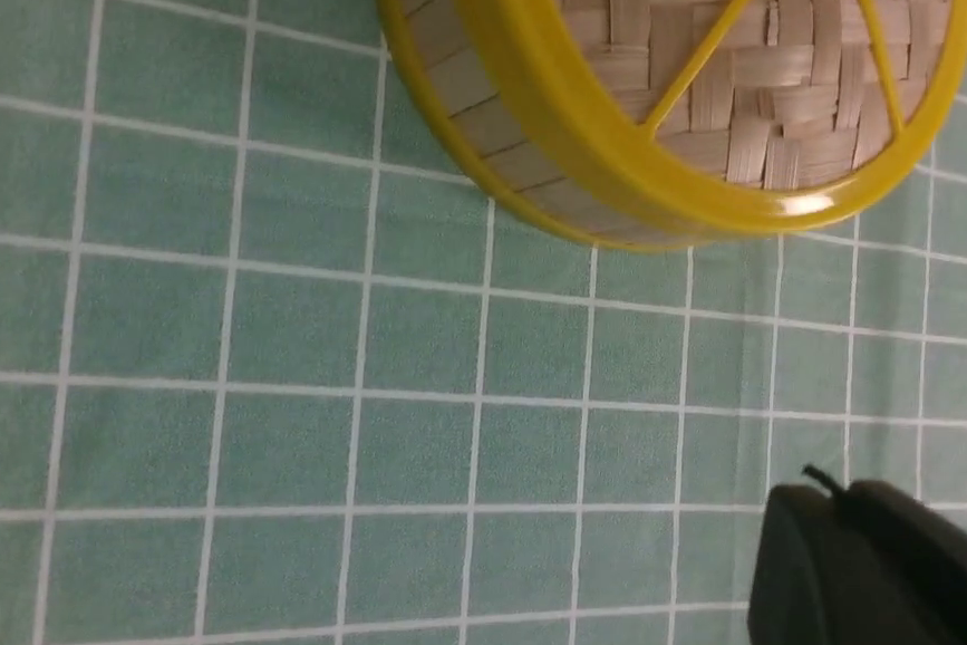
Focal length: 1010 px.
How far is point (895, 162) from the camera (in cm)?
34.5
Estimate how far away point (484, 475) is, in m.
0.368
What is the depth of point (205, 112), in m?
0.325
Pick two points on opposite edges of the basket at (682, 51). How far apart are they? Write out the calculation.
Physical size ≈ 19.7 cm
Opposite edges: (399, 71), (963, 71)
Size in pixels = 963 - 399 = 564 px
